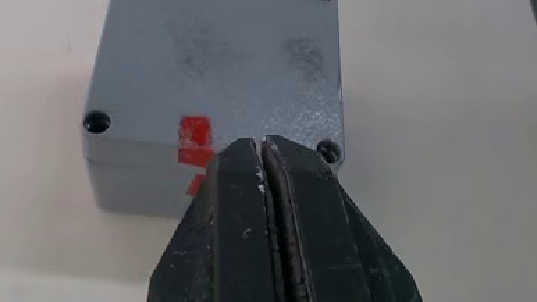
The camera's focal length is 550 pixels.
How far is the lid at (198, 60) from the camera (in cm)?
17.3
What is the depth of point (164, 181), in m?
0.169
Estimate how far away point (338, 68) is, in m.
0.174
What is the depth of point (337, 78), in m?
0.172
